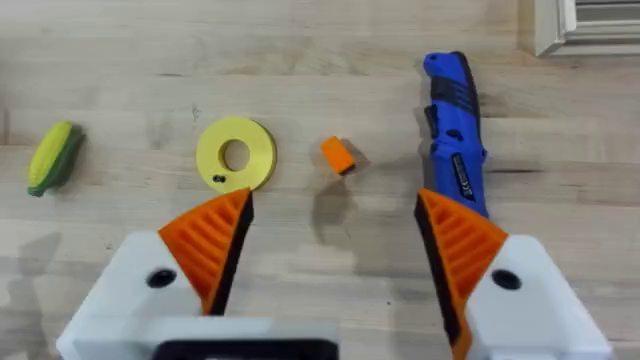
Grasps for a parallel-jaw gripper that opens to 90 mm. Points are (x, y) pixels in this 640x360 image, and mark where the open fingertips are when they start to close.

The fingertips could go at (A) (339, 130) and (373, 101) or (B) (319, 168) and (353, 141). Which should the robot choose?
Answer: B

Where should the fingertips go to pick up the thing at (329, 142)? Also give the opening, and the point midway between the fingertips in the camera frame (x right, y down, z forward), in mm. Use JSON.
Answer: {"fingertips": [[321, 166], [353, 145]], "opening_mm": 43, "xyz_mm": [14, -20, 401]}

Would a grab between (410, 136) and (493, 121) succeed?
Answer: Yes

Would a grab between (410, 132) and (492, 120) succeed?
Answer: Yes

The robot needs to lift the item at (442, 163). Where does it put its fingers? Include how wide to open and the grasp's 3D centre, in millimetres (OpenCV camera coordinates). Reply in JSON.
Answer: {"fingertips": [[417, 131], [485, 124]], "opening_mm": 73, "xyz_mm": [139, -51, 401]}

